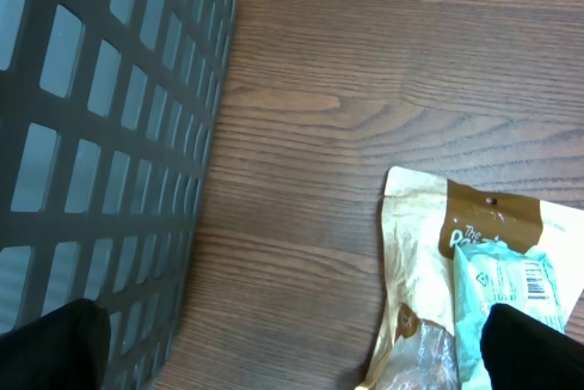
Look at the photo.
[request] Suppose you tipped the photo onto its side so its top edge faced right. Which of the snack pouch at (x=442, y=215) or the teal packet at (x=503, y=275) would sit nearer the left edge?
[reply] the teal packet
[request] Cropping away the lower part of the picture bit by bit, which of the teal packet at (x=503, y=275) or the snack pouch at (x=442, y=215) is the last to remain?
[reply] the snack pouch
